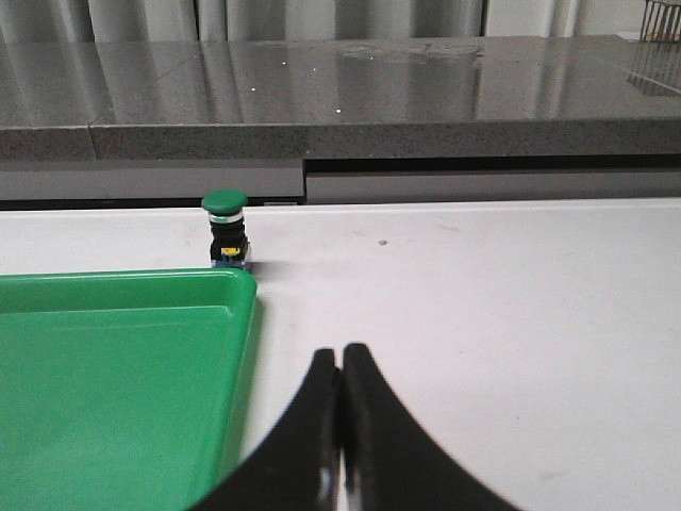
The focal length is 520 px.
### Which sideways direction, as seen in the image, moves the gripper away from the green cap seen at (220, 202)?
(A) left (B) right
(B) right

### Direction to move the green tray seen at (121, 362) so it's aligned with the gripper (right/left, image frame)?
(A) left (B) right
(B) right

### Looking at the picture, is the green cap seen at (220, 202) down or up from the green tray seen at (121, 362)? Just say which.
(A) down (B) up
(B) up

